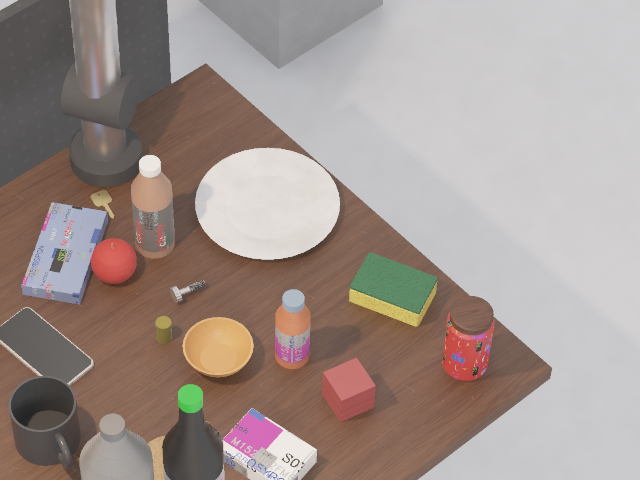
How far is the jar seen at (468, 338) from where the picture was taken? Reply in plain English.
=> Judging by eye, the jar seen at (468, 338) is 2.68 metres from the camera.
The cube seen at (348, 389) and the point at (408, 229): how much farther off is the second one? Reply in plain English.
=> With the cube seen at (348, 389) set to zero depth, the point at (408, 229) sits at 1.13 metres.
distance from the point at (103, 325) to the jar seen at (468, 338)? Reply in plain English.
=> The 3D distance between the point at (103, 325) and the jar seen at (468, 338) comes to 0.52 metres.
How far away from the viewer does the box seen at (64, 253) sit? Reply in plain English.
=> In camera coordinates, the box seen at (64, 253) has a depth of 2.85 metres.
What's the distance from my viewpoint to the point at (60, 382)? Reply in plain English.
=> The range from the camera to the point at (60, 382) is 2.65 metres.
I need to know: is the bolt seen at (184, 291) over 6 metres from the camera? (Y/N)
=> N
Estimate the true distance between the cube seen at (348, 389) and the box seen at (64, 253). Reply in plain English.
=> A string stretched from the cube seen at (348, 389) to the box seen at (64, 253) would measure 0.47 metres.
